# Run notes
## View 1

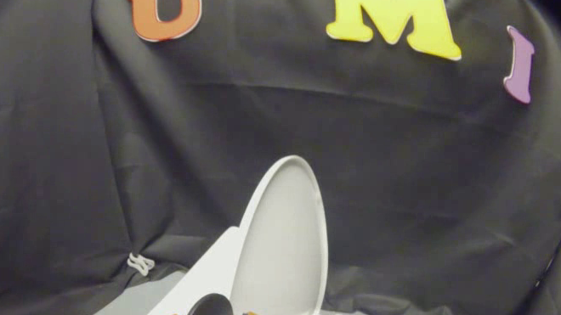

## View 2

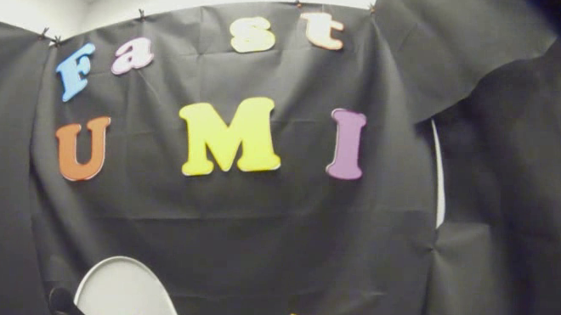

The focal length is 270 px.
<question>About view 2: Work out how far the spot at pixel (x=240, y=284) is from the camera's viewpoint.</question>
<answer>It's 103.3 centimetres away.</answer>
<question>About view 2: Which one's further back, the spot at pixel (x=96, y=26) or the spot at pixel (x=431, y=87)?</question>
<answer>The spot at pixel (x=96, y=26) is further.</answer>
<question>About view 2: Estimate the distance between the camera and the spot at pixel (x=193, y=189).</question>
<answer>It's roughly 109.7 centimetres from the lens.</answer>
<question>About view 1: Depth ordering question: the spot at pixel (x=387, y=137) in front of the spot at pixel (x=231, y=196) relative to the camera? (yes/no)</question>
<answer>yes</answer>
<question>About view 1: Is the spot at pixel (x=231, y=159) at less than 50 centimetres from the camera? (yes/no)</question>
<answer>no</answer>
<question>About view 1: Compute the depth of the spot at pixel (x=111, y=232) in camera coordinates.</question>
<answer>Looks like 108.2 centimetres.</answer>
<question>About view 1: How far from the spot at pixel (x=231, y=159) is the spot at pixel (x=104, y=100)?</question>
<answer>Roughly 67.7 centimetres in a straight line.</answer>
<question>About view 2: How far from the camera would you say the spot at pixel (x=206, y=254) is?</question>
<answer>The spot at pixel (x=206, y=254) sits about 105.6 centimetres away.</answer>
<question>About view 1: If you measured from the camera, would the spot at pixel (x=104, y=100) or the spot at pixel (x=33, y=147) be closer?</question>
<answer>The closer one is the spot at pixel (x=33, y=147).</answer>
